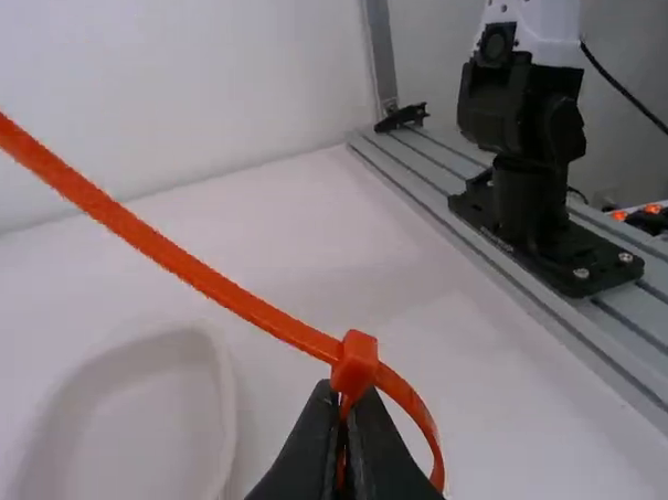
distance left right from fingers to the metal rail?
Right by 18.4 centimetres

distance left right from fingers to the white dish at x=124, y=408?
Left by 17.8 centimetres

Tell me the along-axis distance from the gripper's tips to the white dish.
18.3 centimetres

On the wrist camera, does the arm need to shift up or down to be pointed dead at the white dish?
Down

